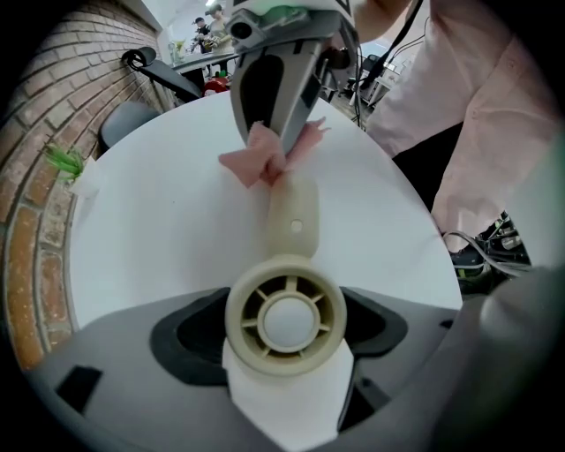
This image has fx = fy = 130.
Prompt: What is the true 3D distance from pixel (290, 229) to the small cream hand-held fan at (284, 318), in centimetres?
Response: They're about 6.0 centimeters apart.

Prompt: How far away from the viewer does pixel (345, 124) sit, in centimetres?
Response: I'd estimate 20.5 centimeters.

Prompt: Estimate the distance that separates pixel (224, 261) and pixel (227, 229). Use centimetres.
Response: They're about 2.9 centimeters apart.

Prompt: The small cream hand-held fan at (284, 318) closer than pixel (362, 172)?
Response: yes

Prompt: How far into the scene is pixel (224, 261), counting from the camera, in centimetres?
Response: It's about 10.8 centimeters away.

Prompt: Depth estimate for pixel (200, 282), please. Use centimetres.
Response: Its depth is about 9.9 centimeters.

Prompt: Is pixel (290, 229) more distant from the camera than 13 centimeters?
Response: no

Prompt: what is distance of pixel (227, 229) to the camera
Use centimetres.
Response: It's 11.8 centimeters away.

